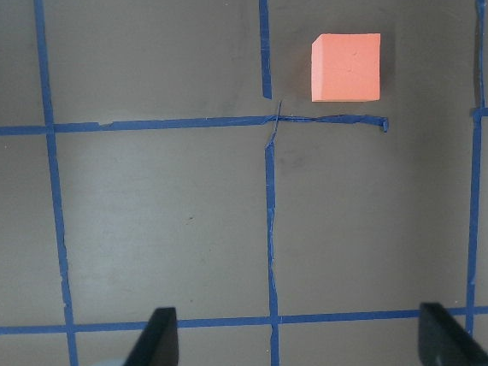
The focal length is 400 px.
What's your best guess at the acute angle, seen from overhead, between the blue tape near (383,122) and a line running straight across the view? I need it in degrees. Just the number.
0
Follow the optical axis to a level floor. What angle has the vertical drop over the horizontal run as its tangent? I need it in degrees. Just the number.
80
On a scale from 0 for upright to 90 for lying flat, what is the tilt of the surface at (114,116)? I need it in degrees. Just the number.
90
